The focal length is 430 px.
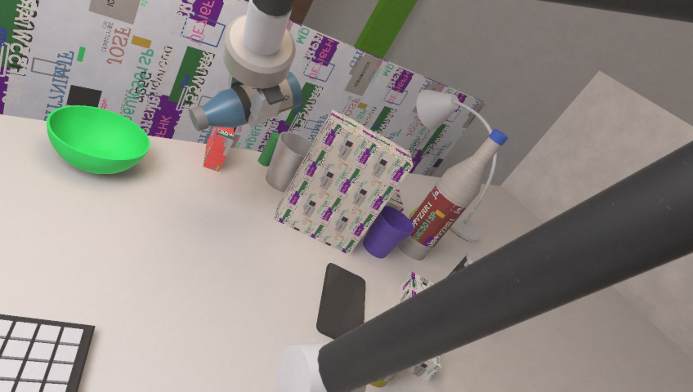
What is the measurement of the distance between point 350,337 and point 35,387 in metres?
0.274

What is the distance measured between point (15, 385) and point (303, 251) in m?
0.421

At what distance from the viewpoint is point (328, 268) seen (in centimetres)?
70.3

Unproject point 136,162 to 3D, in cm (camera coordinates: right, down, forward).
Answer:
(-30.0, -4.9, 61.3)

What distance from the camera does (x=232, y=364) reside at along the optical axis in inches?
19.17

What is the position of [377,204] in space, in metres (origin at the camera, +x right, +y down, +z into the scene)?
(0.052, 0.014, 0.722)

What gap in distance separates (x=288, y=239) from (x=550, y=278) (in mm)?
554

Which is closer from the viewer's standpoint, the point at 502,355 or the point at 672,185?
the point at 672,185

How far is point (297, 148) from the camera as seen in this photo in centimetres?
85.2

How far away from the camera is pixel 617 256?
0.607 feet

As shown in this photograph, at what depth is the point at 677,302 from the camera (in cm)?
130.1

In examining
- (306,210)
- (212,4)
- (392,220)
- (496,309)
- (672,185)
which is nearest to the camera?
(672,185)

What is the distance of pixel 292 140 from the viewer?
84.4cm

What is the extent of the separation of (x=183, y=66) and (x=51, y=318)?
0.740m

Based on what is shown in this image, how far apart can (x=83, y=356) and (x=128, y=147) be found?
1.174 feet

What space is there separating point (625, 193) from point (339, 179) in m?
0.534

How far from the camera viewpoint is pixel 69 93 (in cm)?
92.8

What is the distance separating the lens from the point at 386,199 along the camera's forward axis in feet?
2.353

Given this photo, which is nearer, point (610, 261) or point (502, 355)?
point (610, 261)

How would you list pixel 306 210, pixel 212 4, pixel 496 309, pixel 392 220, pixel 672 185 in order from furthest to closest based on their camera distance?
pixel 212 4, pixel 392 220, pixel 306 210, pixel 496 309, pixel 672 185

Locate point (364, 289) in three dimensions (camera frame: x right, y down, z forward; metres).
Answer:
(0.029, 0.155, 0.707)

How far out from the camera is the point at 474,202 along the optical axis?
1370 mm
